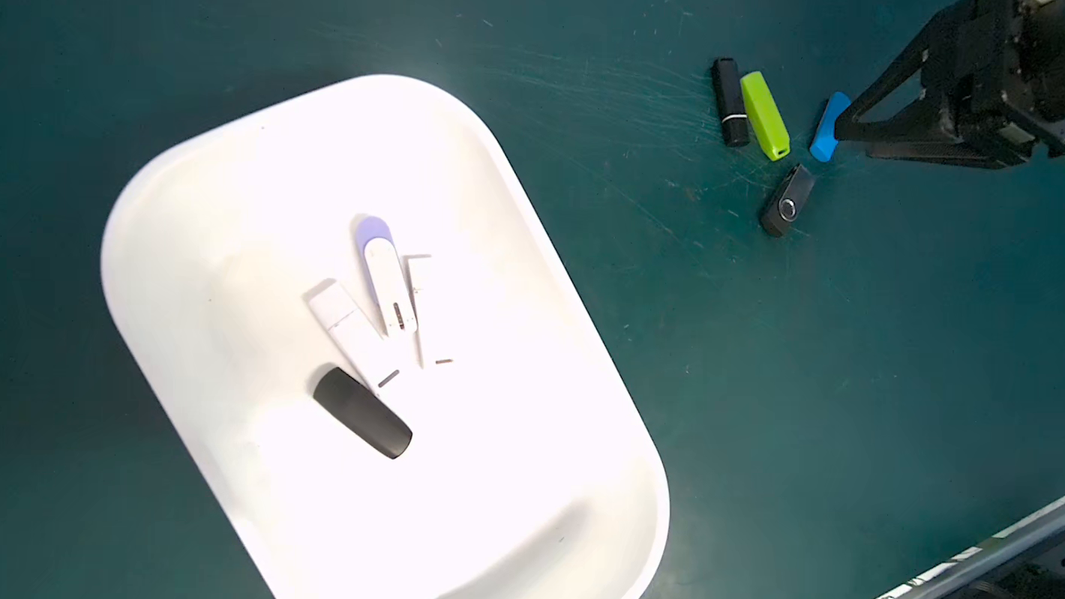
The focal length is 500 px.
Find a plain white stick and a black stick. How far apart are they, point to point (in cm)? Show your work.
Plain white stick: pixel (344, 325), depth ≈ 25.5 cm
Black stick: pixel (361, 421), depth ≈ 24.8 cm
Offset in the image plane ≈ 4.6 cm
Depth offset = 25.5 - 24.8 = 0.7 cm
Total distance = sqrt(offset in the image plane^2 + depth offset^2) = sqrt(4.6^2 + 0.7^2) = 4.7 cm
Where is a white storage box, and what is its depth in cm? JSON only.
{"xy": [491, 537], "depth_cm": 27.1}
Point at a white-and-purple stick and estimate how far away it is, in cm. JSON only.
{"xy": [385, 274], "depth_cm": 26.2}
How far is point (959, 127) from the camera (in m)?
0.274
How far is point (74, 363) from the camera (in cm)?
22.2
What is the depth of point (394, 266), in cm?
26.4
